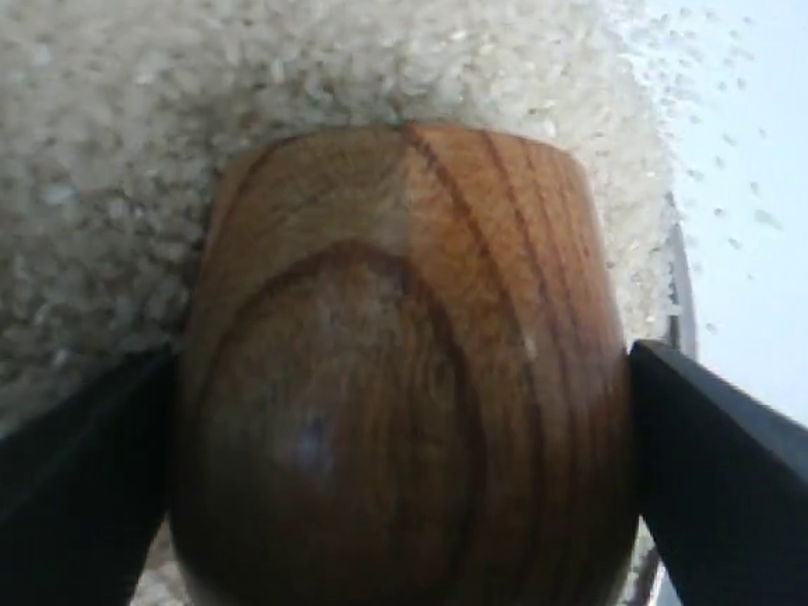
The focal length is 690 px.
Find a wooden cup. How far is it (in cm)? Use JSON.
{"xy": [407, 370], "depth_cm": 8.0}
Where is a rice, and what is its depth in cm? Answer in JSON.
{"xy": [157, 104], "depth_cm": 10.8}
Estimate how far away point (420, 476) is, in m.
0.08
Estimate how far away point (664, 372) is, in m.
0.10
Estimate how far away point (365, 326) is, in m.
0.08
